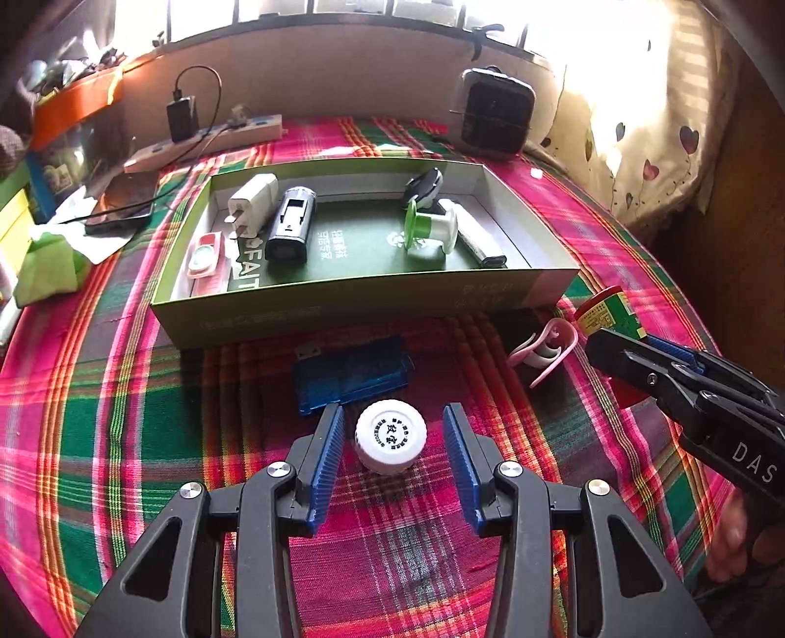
Q1. Could a parallel gripper set to 0.052 m close around the white round cap located at (391, 433)? Answer yes or no.
A1. Yes.

Q2. the depth at the white round cap located at (391, 433)? Use metres. Just the number.
A2. 0.108

